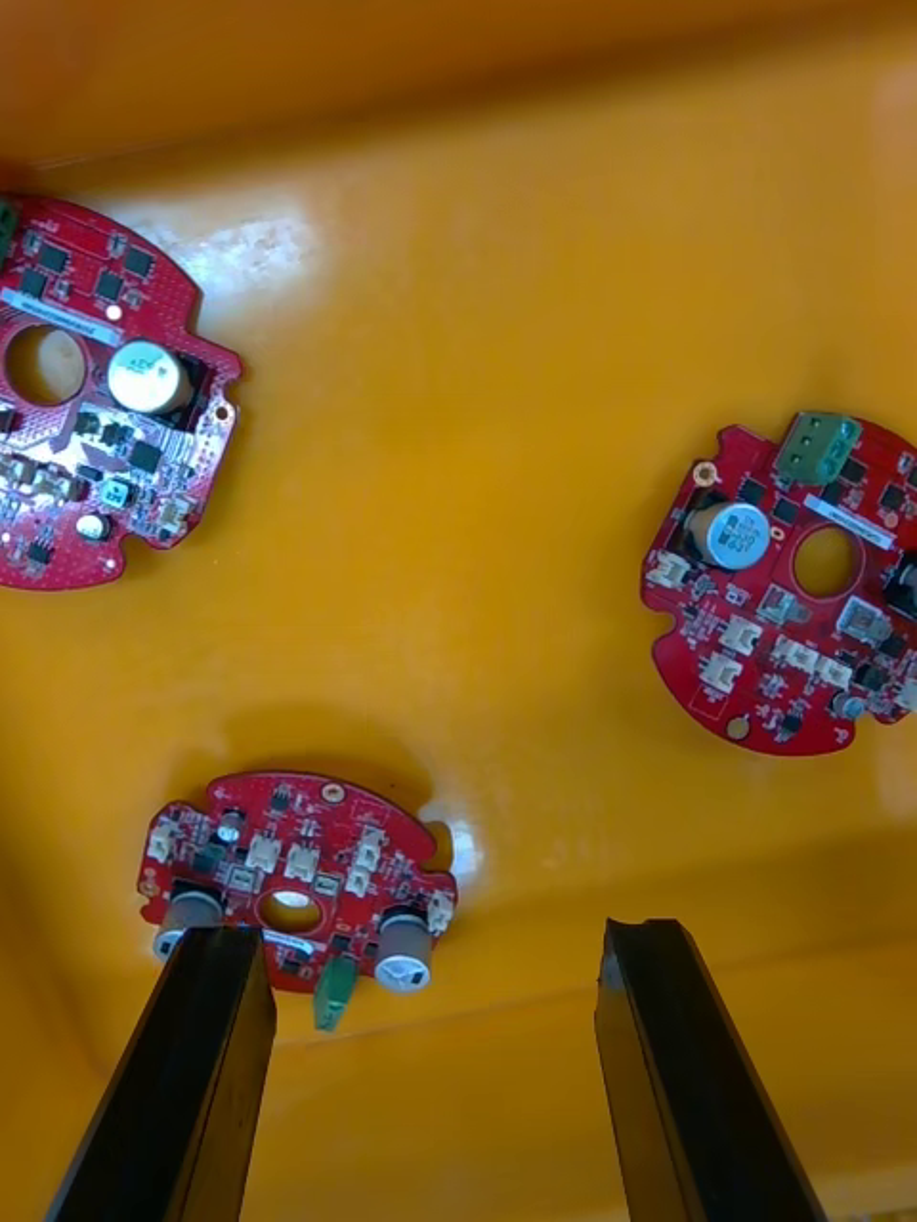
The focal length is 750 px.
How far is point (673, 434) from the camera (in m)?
0.19
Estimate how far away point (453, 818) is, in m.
0.23
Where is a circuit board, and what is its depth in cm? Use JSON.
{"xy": [148, 430], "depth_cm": 17.9}
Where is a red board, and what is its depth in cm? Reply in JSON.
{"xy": [335, 825], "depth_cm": 21.0}
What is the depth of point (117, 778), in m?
0.22
